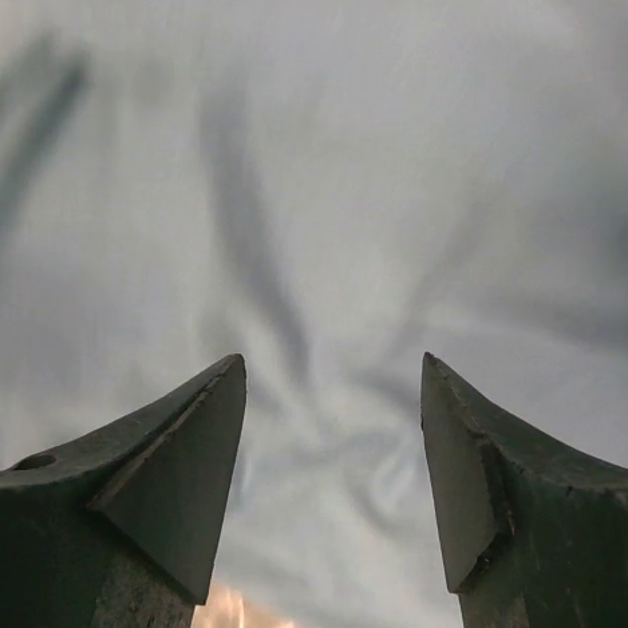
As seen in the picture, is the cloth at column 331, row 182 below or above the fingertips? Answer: In the picture, the cloth at column 331, row 182 is above the fingertips.
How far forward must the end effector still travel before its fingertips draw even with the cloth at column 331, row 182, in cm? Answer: 10.5 cm along the approach axis.
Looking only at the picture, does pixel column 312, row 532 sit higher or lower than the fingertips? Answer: Pixel column 312, row 532 is lower in the picture.
